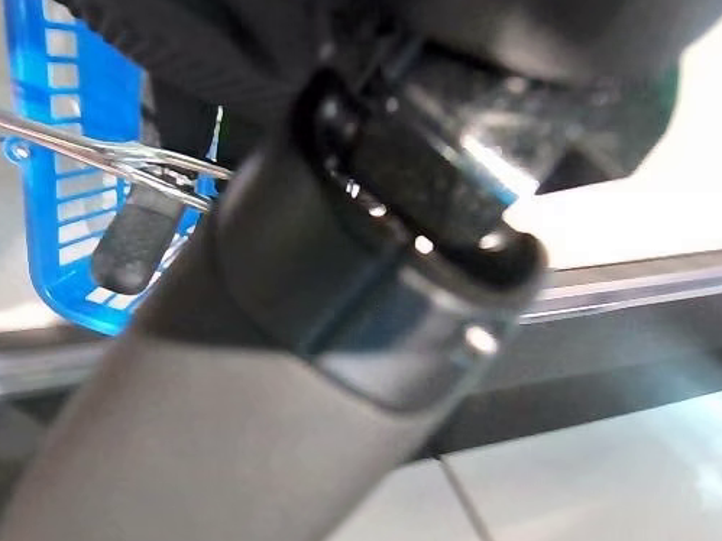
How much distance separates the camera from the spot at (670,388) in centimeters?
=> 85.5 centimeters
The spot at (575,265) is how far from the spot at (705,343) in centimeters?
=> 32.1 centimeters
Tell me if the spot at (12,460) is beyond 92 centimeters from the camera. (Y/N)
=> N
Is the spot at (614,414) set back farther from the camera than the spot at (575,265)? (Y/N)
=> Y
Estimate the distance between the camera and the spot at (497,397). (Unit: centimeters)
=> 70.0 centimeters
